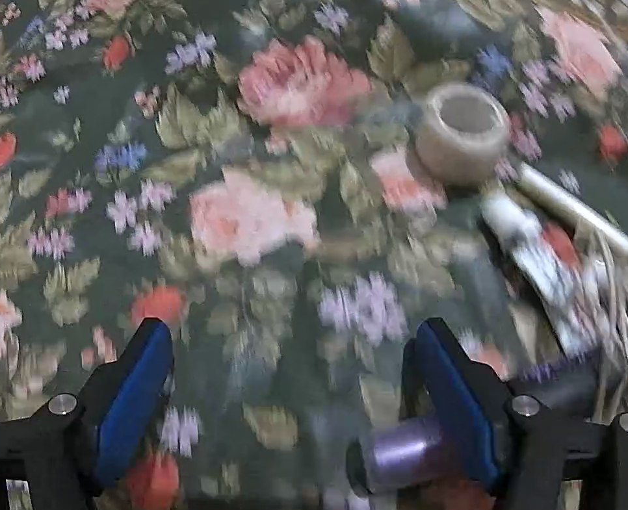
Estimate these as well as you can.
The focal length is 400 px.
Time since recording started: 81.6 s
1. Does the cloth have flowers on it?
Yes, the cloth is covered in a floral pattern.
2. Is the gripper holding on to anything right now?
The gripper doesn't appear to be holding anything, as the space between its fingers shows only the surface below.
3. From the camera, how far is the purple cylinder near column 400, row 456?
approximately 9.2 centimetres
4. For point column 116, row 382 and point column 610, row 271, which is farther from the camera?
point column 610, row 271
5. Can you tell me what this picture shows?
An open gripper with blue pads hovers over a dark green floral cloth, with a beige tape roll, a pale stick, a purple cylindrical object, some string and a whitish item toward the right.
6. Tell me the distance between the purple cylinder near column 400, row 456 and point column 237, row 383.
approximately 5.3 centimetres
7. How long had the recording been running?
The recording had been running for 81.6 s.
